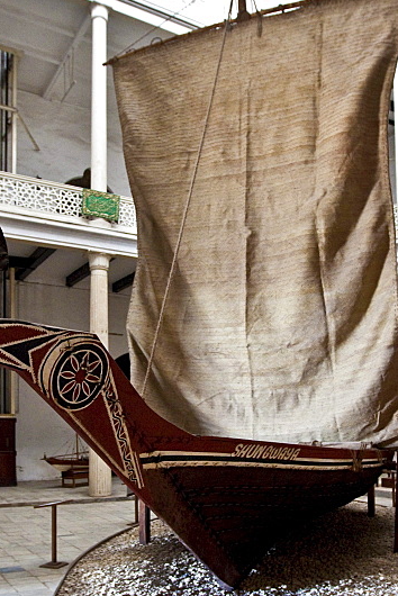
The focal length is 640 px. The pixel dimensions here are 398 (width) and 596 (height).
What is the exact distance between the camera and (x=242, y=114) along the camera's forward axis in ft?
21.5

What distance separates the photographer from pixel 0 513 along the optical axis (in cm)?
968

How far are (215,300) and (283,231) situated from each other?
3.10ft

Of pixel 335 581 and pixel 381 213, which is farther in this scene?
pixel 381 213

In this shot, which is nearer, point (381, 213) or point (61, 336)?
point (61, 336)

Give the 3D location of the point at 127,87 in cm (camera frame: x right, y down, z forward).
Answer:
(-81, -241, 726)

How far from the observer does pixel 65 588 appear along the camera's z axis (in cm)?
490

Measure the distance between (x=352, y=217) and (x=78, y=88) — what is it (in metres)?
11.1

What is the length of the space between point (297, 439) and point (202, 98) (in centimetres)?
362

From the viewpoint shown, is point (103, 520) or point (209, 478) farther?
point (103, 520)

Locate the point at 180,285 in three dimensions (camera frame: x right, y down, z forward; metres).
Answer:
(-0.18, -0.13, 6.37)

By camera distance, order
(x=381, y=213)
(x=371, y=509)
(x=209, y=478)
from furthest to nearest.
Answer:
(x=371, y=509), (x=381, y=213), (x=209, y=478)

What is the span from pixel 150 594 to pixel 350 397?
224 centimetres

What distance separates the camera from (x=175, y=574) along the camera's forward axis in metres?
5.17

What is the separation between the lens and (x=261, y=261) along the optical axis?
6204 millimetres

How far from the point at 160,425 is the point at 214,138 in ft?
12.4

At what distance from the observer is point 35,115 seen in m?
15.1

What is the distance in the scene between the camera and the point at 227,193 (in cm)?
643

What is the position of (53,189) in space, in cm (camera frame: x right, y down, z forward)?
(-260, -196, 1156)

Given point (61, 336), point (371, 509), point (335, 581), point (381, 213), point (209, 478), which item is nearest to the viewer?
point (61, 336)

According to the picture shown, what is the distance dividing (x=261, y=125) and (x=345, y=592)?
4.28 metres

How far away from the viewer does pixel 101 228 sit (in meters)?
11.8

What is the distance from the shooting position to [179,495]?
3.86 meters
